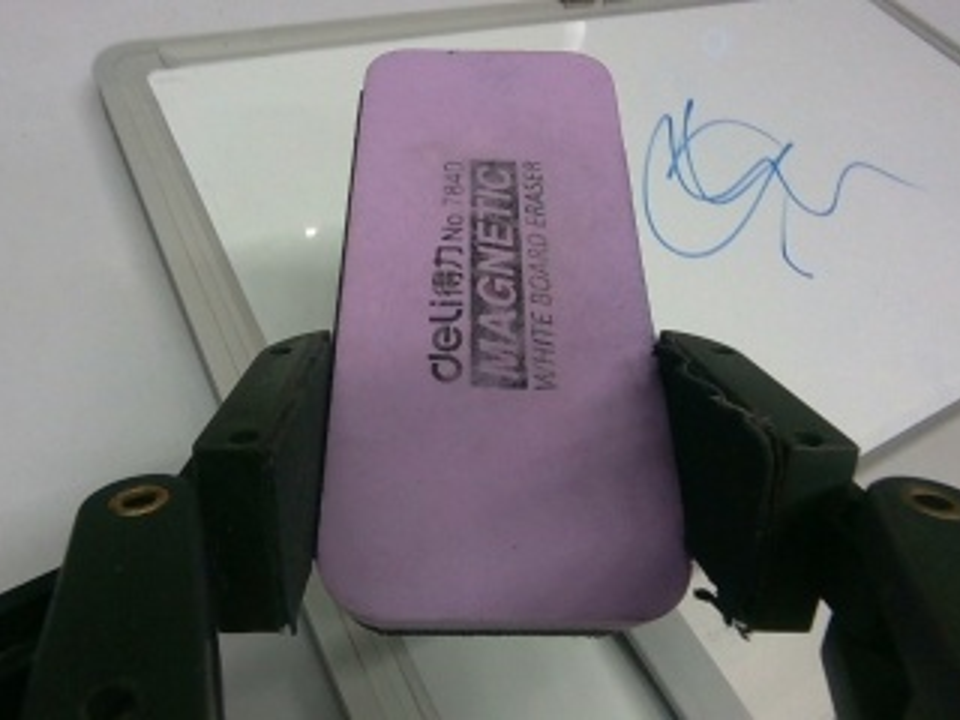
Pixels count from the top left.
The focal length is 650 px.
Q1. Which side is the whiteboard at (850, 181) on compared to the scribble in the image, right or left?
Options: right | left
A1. right

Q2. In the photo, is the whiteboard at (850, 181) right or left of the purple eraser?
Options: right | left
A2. right

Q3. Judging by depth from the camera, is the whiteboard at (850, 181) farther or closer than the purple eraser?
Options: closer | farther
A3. farther

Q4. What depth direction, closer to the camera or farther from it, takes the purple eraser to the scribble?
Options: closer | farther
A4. farther

